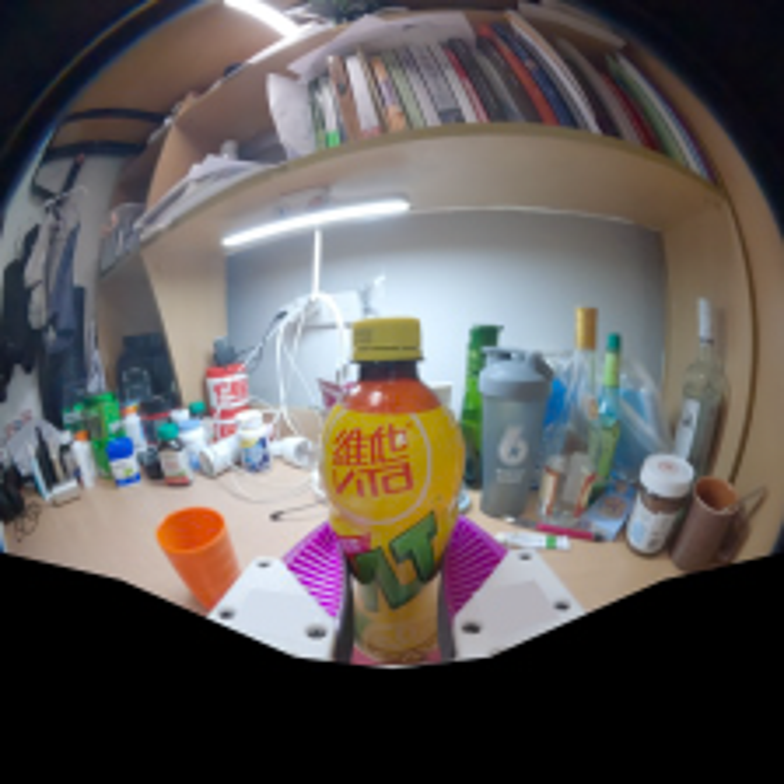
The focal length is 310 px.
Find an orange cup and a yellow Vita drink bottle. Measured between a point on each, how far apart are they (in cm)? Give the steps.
Orange cup: at (197, 554), depth ≈ 16.9 cm
Yellow Vita drink bottle: at (390, 474), depth ≈ 9.2 cm
Difference across the image ≈ 17.7 cm
Depth difference = 16.9 - 9.2 = 7.7 cm
Total distance = √(difference across the image² + depth difference²) = √(17.7² + 7.7²) = 19.3 cm
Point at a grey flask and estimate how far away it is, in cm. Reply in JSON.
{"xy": [516, 428], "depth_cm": 32.8}
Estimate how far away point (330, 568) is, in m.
0.093
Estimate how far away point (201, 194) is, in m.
0.295
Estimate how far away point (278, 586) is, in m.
0.076
